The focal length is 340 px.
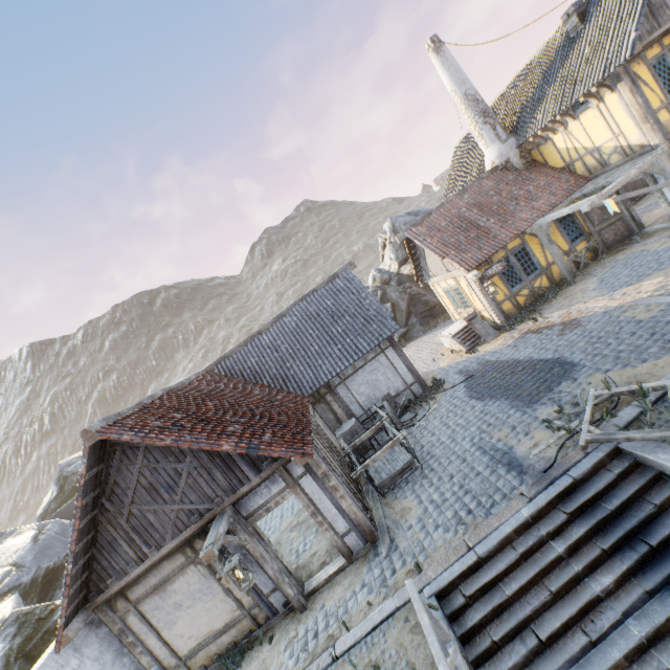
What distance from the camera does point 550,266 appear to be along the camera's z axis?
14172 mm

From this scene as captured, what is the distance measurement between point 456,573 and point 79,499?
282 inches

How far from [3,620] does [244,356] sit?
10.2 m

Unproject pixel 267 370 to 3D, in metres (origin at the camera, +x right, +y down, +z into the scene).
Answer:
(-2.68, 1.39, 13.28)

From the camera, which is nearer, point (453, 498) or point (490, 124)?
point (453, 498)

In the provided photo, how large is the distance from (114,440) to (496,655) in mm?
7898

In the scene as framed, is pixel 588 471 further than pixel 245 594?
No

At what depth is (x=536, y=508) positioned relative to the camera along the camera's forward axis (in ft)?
20.1

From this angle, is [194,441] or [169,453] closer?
[194,441]

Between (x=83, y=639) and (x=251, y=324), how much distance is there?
7326cm

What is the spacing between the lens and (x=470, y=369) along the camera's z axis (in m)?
12.8

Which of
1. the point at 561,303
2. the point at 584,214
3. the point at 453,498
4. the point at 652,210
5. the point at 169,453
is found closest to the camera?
the point at 169,453

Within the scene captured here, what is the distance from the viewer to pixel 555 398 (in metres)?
8.37

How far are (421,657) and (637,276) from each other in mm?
12398

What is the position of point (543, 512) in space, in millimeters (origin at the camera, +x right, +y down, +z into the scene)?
(3811, 3238, 6113)

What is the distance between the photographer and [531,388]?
9344 mm

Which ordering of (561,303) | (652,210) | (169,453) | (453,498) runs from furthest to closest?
(652,210) → (561,303) → (453,498) → (169,453)

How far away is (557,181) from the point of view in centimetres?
1431

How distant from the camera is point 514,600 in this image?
5.57 metres

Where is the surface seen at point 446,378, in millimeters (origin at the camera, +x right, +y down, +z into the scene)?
(4490, 1750, 13492)

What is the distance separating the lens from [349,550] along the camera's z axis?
25.8ft

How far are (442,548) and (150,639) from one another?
6850mm

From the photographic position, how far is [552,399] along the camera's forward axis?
27.7 ft
